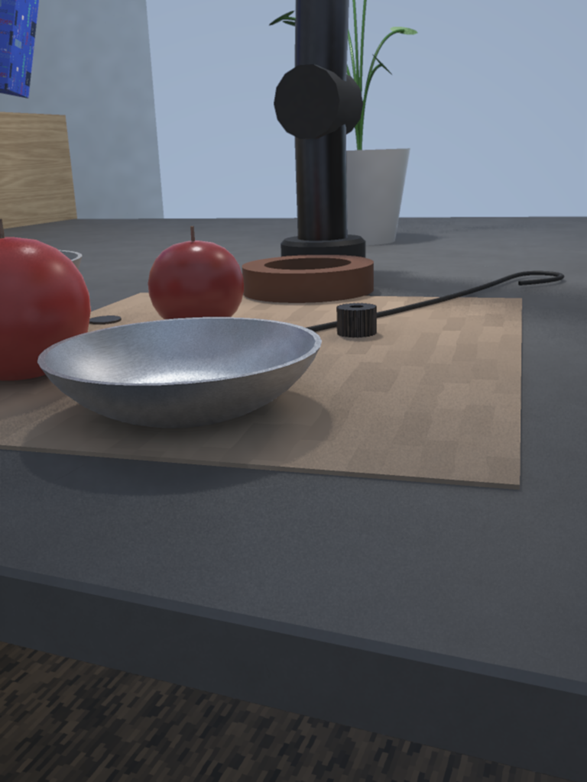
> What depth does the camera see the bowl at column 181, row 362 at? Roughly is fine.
I'd say 41 centimeters.
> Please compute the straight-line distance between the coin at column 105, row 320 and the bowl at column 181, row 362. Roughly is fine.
I get 18 centimeters.
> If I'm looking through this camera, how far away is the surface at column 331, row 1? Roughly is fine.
It's roughly 70 centimeters from the lens.
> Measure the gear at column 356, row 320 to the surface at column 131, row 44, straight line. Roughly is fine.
About 504 centimeters apart.
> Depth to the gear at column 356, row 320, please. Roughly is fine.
50 centimeters, roughly.
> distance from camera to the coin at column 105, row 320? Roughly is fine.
The camera is 58 centimeters from the coin at column 105, row 320.
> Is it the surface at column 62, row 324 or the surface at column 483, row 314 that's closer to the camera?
The surface at column 62, row 324, it seems.
